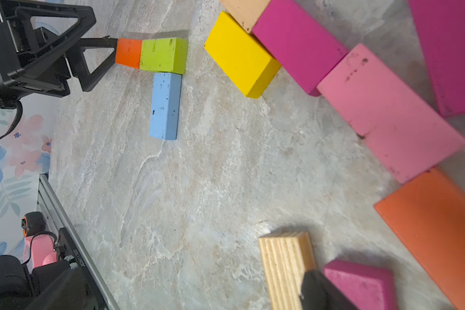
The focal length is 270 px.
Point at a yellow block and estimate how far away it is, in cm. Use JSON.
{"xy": [246, 62], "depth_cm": 18.9}
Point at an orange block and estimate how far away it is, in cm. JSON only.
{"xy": [433, 219], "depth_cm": 11.3}
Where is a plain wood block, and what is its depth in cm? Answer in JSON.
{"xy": [286, 247], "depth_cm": 16.5}
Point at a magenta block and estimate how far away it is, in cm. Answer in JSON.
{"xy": [297, 40], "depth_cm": 16.2}
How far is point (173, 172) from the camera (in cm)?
27.2
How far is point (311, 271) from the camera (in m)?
0.087
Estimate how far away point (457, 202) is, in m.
0.107
